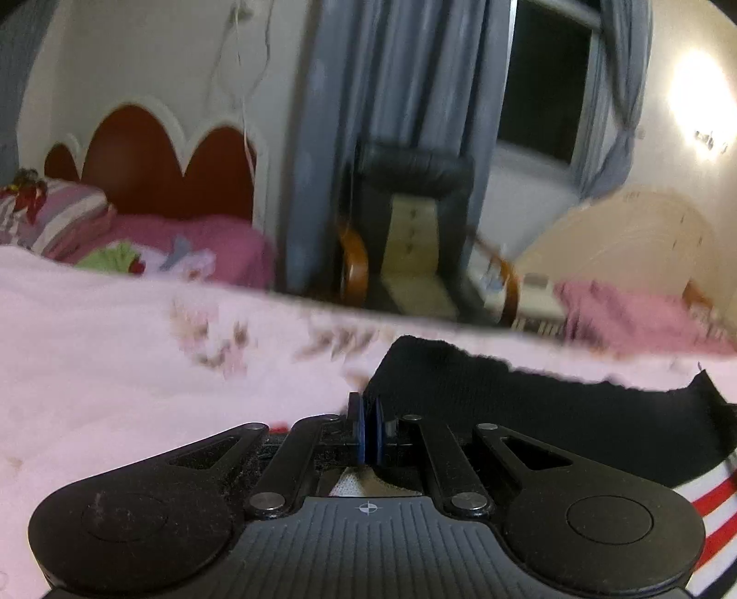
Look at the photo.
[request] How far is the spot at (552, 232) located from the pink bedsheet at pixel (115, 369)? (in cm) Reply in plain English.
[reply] ~169.5 cm
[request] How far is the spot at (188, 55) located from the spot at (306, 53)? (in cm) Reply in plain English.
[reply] ~55.7 cm
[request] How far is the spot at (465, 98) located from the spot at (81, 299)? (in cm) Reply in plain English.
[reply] ~138.1 cm
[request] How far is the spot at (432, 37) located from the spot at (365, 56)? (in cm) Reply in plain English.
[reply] ~29.2 cm
